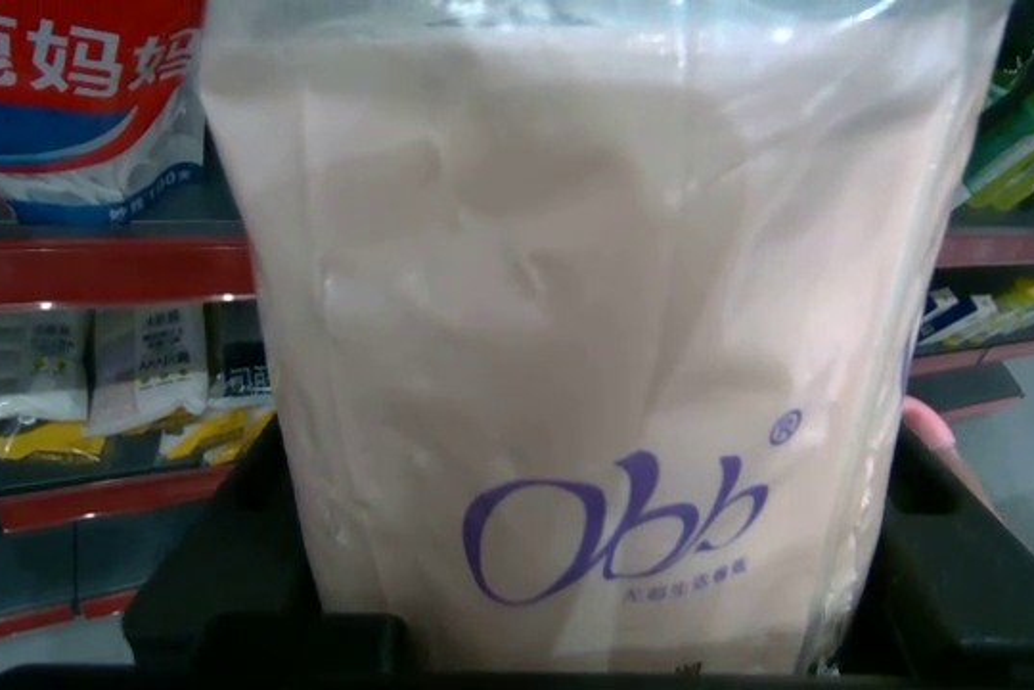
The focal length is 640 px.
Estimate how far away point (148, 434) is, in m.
0.665
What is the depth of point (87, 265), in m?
0.330
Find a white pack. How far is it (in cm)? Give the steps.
Position in the image: (150, 347)
Edges: (96, 369), (205, 369)
Size in the image = 205 - 96 = 109 px
Physical size ≈ 11.6 cm
Depth = focal length · physical size / size in the image = 640 · 11.6 / 109 = 68.1 cm
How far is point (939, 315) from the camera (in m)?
1.102
